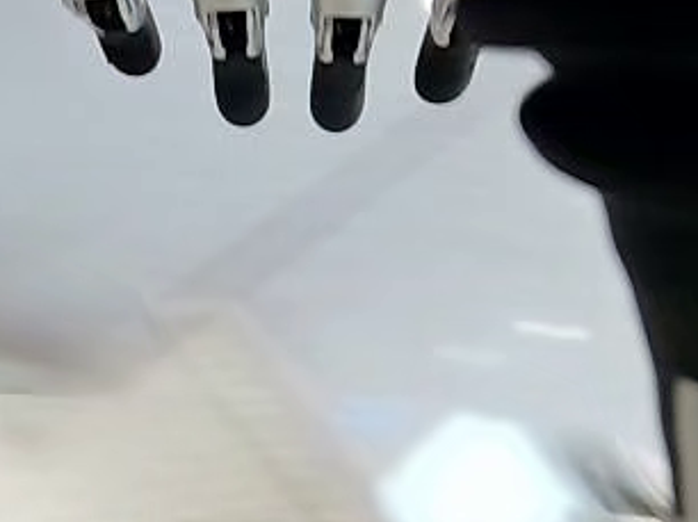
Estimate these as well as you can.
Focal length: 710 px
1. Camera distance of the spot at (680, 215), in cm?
Relative to the camera, the spot at (680, 215) sits at a depth of 7.2 centimeters.
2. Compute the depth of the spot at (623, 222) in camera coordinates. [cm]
The spot at (623, 222) sits 8.4 centimeters from the camera.
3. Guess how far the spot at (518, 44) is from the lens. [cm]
The spot at (518, 44) sits 6.9 centimeters from the camera.
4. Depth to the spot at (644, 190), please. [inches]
From the viewpoint of this photo, the spot at (644, 190) is 2.7 inches away.
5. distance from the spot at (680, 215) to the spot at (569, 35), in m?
The real-world distance between the spot at (680, 215) and the spot at (569, 35) is approximately 0.023 meters.
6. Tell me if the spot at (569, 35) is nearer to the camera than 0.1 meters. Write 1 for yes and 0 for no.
1
